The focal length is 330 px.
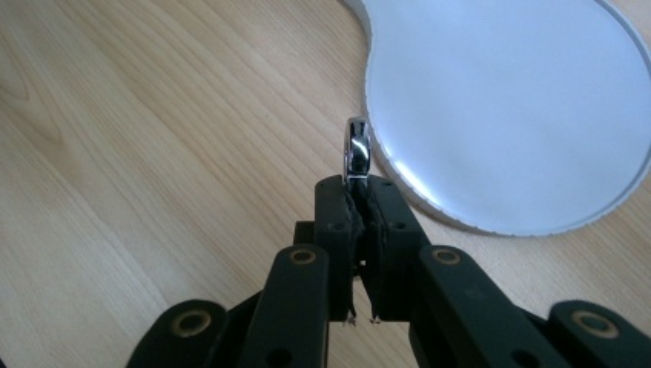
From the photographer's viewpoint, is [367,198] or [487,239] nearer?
[367,198]

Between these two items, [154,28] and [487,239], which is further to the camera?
[154,28]

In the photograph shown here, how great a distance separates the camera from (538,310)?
0.185 meters

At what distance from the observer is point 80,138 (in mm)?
209

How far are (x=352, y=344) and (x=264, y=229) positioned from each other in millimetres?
81

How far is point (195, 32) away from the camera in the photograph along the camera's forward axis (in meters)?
0.220

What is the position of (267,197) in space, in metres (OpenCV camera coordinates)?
(-0.034, 0.008, 0.199)

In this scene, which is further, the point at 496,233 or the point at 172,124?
the point at 172,124

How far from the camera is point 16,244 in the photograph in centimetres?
19.8

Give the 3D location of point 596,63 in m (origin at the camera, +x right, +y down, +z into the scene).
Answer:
(0.162, -0.072, 0.198)

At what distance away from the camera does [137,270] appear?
0.634 feet

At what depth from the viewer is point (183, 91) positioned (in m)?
0.213

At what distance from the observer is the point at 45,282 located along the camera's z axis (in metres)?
0.194

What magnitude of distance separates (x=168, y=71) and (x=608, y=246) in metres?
0.287

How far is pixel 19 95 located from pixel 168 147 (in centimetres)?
10.7

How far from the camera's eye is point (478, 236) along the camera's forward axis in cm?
19.2

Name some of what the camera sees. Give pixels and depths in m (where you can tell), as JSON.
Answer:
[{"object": "white base plate", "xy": [507, 98], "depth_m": 0.195}, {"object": "small shiny metal ring", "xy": [356, 151]}]

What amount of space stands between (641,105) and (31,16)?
39.0cm
